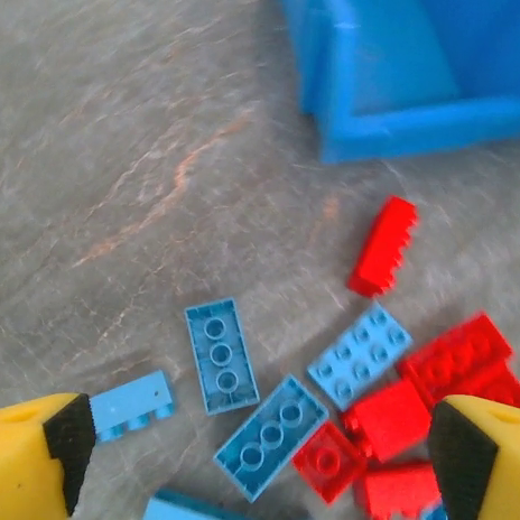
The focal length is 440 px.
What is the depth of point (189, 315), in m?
0.273
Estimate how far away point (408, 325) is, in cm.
29.8
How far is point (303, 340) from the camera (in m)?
0.291
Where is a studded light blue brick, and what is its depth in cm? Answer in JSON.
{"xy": [290, 414], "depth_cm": 25.5}
